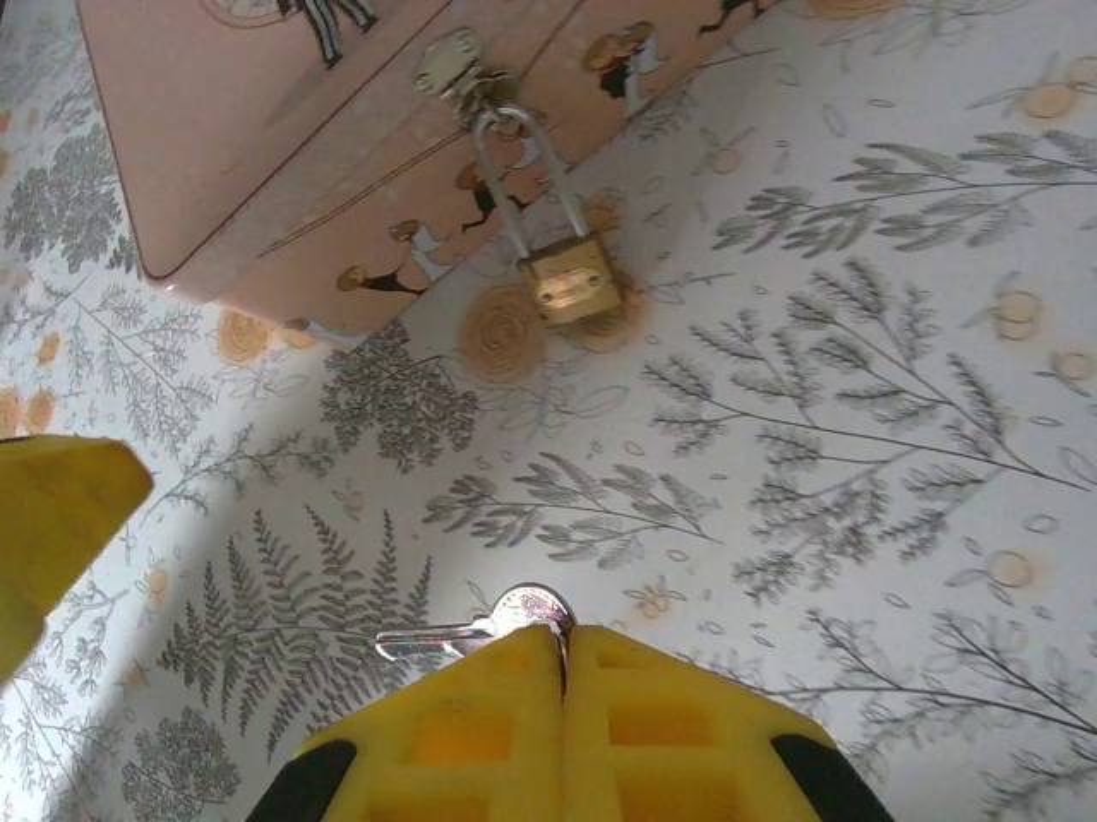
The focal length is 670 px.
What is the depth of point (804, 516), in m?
0.193
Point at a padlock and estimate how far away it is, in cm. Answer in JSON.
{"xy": [569, 273], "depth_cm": 22.0}
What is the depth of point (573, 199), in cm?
21.3
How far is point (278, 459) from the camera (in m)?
0.295
